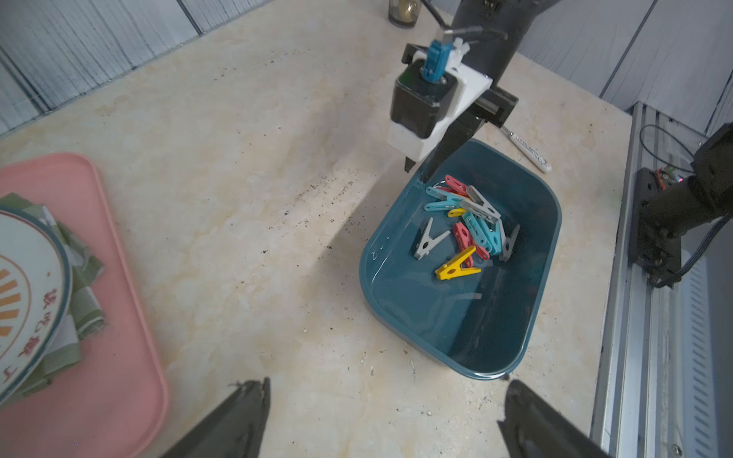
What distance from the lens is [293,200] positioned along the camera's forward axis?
312mm

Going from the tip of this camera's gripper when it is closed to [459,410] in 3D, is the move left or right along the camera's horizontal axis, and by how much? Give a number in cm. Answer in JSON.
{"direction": "right", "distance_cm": 8.3}

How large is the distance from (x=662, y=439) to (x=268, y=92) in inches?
24.57

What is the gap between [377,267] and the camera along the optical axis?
292 mm

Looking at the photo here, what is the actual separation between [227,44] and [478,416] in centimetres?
58.5

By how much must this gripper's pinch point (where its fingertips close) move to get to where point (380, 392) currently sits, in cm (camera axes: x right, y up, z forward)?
(0.5, -8.4, 14.9)

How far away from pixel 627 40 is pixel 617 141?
18.0 centimetres

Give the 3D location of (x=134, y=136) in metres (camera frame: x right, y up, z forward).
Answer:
(-0.294, 0.120, 0.314)

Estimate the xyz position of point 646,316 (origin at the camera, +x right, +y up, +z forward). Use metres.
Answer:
(0.353, -0.090, 0.331)

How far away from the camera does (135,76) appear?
353 mm

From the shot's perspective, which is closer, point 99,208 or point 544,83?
point 99,208

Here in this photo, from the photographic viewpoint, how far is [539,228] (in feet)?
1.026

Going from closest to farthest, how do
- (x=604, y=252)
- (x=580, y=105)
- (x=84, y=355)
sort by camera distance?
(x=84, y=355) → (x=604, y=252) → (x=580, y=105)

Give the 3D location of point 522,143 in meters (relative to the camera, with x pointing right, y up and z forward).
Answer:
(0.241, 0.149, 0.419)

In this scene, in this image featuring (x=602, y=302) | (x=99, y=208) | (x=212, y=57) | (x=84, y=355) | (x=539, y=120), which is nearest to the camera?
(x=84, y=355)

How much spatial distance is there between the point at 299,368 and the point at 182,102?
0.360m

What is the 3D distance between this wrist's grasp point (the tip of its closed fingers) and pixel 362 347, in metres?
0.170

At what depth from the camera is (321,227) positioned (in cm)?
30.4

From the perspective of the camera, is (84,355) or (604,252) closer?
(84,355)

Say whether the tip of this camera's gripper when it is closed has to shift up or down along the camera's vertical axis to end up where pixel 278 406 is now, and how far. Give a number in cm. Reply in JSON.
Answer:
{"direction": "down", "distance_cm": 8.6}

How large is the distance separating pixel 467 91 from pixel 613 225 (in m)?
0.372

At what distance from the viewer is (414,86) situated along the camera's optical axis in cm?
15.4

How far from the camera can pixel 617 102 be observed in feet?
1.834

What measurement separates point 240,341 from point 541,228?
35.2 centimetres

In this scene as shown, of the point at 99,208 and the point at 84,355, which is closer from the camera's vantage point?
the point at 84,355

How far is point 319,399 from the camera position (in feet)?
0.765

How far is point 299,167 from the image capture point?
1.091 feet
